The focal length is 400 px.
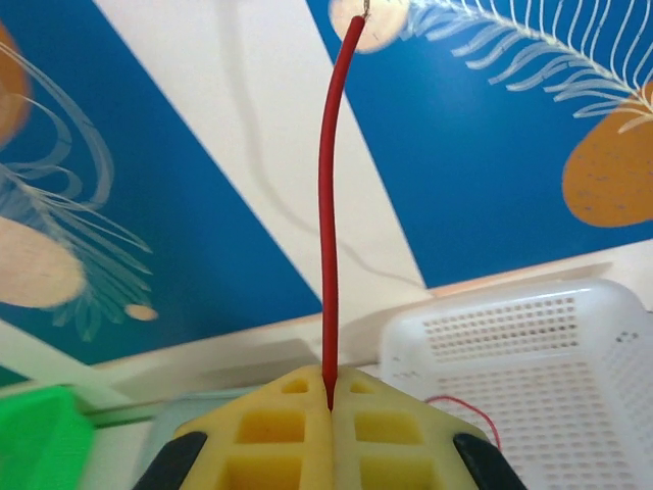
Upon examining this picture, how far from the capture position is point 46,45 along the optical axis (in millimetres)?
272

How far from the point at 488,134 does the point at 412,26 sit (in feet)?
0.35

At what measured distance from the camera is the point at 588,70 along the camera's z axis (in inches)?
10.85

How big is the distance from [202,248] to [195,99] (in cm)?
16.8

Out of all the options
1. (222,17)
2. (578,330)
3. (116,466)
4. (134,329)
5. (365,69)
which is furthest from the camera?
(116,466)

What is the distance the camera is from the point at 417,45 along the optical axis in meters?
0.27

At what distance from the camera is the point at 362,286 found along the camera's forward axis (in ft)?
1.52

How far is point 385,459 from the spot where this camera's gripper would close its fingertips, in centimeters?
3.6

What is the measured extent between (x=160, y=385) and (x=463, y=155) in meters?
0.61

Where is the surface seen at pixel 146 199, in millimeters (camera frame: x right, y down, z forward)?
(-166, -42, 372)

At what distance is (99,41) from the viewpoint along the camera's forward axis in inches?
10.60

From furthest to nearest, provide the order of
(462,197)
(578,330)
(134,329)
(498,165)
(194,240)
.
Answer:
(134,329) > (578,330) > (194,240) > (462,197) > (498,165)

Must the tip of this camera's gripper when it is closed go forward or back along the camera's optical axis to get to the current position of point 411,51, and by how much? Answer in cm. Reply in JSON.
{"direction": "forward", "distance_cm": 17.5}

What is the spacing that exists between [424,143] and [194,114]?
182mm

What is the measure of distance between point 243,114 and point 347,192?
0.11m

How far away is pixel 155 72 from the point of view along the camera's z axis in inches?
11.19

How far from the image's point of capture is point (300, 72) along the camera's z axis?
0.926 feet

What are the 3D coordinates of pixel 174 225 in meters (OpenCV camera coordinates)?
(-0.148, -0.020, 0.396)

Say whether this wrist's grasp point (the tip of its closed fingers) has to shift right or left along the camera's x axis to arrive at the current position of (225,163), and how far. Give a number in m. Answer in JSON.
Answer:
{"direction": "left", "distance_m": 0.085}

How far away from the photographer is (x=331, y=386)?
8.1 centimetres

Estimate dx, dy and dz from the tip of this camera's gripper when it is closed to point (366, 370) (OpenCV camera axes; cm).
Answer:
(6.1, 15.1, 49.8)

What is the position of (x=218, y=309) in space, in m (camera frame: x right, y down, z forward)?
(-0.133, 0.081, 0.504)

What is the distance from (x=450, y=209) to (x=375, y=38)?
0.17 metres

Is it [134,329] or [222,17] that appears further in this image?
[134,329]

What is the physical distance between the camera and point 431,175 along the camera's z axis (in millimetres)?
344

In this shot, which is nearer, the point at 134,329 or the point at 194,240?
the point at 194,240

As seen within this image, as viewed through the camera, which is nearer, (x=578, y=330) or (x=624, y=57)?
(x=624, y=57)
